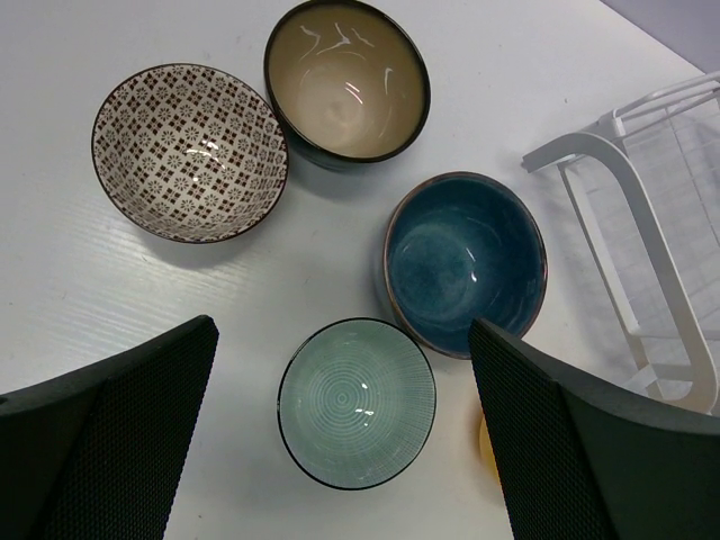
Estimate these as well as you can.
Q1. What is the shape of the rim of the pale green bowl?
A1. Round, approximately circular

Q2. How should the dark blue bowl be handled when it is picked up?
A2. Grip the rim gently

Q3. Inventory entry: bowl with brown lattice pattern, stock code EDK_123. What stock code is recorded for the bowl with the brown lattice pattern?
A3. The recorded stock code is EDK_123.

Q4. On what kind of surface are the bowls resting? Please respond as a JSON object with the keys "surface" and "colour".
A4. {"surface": "smooth flat surface", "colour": "white"}

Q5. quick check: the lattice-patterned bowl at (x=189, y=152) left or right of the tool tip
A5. left

